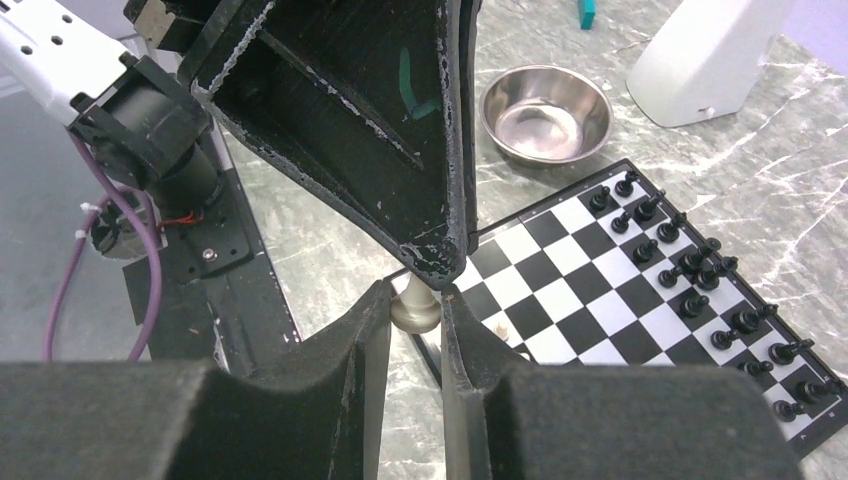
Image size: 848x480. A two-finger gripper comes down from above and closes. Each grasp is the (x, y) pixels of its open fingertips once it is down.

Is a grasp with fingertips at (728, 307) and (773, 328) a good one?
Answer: Yes

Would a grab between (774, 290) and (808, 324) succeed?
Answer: No

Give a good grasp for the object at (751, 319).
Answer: [[735, 300], [764, 337]]

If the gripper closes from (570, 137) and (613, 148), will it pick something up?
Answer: Yes

